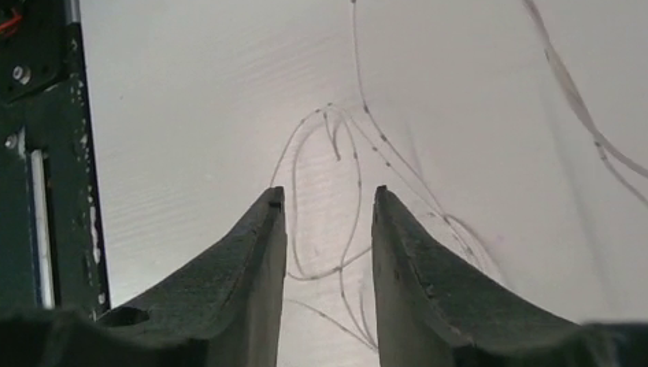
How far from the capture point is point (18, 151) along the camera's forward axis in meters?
0.452

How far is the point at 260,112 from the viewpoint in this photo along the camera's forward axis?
1.172ft

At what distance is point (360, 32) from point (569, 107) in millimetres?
121

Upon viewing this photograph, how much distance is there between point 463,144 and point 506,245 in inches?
2.12

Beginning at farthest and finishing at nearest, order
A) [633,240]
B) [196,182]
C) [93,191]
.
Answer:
1. [93,191]
2. [196,182]
3. [633,240]

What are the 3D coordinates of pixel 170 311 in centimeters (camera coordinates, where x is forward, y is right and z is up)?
(7.8, -2.0, -1.6)

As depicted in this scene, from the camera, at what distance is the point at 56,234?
16.88 inches

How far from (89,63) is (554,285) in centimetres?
34.8

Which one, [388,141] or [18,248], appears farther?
[18,248]

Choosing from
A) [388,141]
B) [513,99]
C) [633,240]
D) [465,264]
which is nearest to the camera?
[465,264]

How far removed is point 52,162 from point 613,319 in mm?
380

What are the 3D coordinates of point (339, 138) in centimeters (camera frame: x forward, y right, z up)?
(33.1, 0.9, 2.5)

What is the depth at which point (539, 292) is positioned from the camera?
0.276 metres

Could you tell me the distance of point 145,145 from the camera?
0.398m

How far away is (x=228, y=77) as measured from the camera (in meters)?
0.371

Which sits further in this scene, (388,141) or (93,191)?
(93,191)

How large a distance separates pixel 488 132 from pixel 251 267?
221 millimetres

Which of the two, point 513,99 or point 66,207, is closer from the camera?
point 513,99

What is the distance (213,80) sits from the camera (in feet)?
1.235

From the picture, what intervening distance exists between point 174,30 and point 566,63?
253 mm

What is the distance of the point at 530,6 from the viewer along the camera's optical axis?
0.941 ft

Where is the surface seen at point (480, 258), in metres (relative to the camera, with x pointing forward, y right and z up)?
(0.290, 0.076, -0.036)

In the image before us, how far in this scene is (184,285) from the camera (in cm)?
8.9
